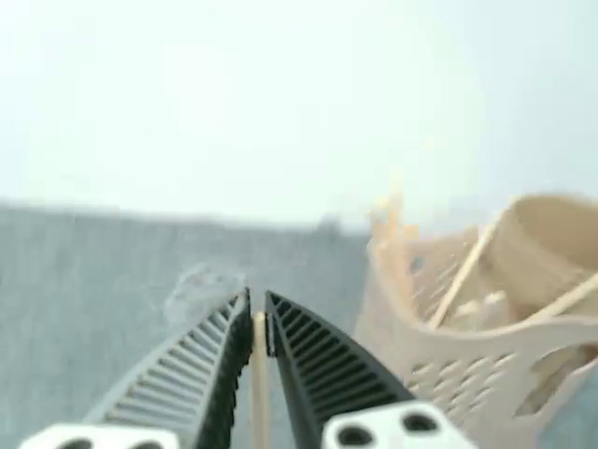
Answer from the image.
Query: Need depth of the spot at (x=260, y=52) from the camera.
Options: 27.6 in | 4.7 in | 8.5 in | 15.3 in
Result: 15.3 in
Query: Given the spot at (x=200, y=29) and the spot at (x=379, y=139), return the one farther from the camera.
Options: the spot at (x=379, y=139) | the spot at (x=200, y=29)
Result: the spot at (x=379, y=139)
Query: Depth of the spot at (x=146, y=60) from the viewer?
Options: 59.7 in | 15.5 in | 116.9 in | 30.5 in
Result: 15.5 in
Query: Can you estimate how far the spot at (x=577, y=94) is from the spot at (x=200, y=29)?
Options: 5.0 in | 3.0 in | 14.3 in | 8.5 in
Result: 14.3 in
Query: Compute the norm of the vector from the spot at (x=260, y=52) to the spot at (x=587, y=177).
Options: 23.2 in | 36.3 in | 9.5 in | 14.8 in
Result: 14.8 in
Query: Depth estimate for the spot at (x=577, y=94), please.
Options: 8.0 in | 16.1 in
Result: 16.1 in
